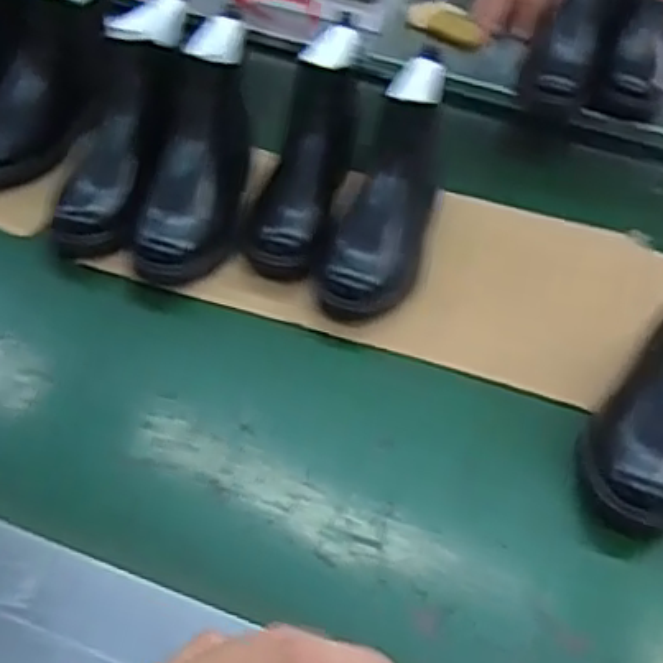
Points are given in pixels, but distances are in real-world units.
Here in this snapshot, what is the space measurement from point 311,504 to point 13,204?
1.383 ft

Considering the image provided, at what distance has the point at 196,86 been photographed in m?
0.841

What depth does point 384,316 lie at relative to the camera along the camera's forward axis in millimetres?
850

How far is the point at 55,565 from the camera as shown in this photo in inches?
24.49

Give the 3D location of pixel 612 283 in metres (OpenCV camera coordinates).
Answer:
(0.260, -0.046, 0.874)

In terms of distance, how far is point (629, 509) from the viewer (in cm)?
70.5

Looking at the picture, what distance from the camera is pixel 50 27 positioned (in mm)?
884

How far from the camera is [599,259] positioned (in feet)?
2.949

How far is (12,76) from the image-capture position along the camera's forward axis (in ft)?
2.942

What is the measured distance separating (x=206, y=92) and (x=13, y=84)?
0.675 feet

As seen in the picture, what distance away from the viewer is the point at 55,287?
2.670 ft

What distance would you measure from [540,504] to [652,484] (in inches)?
3.25

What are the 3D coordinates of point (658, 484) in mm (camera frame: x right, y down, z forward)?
(240, 111, 703)

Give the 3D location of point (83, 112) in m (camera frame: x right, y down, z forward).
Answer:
(-0.239, -0.211, 0.879)

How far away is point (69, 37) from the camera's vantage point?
0.880m
